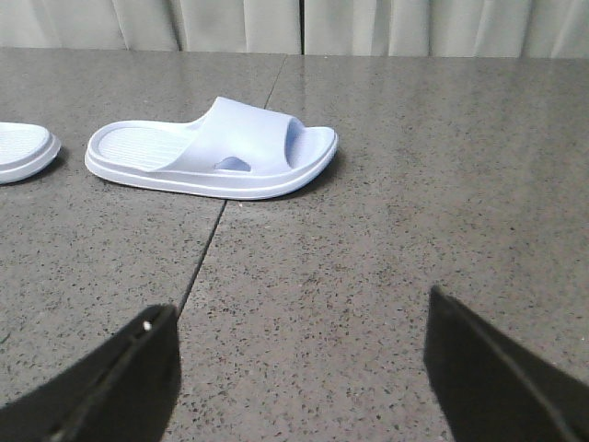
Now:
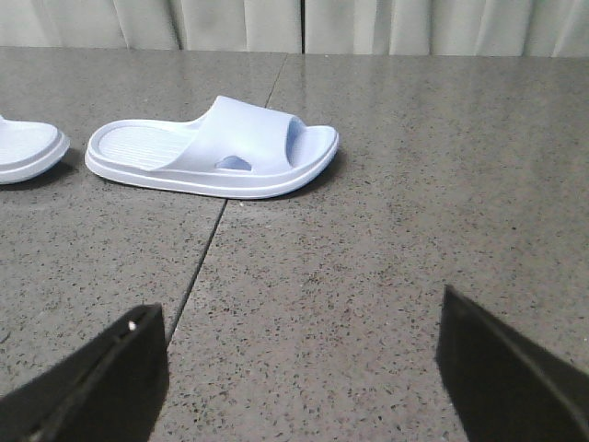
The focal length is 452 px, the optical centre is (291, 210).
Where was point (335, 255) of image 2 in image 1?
[334, 255]
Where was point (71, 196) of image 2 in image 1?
[70, 197]
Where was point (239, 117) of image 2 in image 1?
[239, 118]
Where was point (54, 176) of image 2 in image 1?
[54, 177]
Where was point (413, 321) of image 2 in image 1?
[412, 321]
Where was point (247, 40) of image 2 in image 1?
[246, 42]
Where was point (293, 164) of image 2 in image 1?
[292, 165]
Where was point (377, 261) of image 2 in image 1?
[376, 261]
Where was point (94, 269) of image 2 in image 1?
[94, 269]
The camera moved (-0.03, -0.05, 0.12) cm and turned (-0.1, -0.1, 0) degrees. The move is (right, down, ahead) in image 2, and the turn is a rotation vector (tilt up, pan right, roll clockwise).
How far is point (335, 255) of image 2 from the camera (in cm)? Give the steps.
Same point in image 1: (334, 255)
Lens distortion: small
Without the rotation = (334, 255) rotated by (0.1, 0.1, 0) degrees = (335, 254)
Disparity in y = 254 − 255 = -1 px, too small to triangulate
Depth ≈ 34.0 cm
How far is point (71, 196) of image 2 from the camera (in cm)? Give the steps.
Same point in image 1: (70, 197)
Lens distortion: small
Without the rotation = (70, 197) rotated by (0.1, 0.1, 0) degrees = (71, 196)
Disparity in x = 71 − 71 = 0 px, too small to triangulate
Depth ≈ 41.1 cm
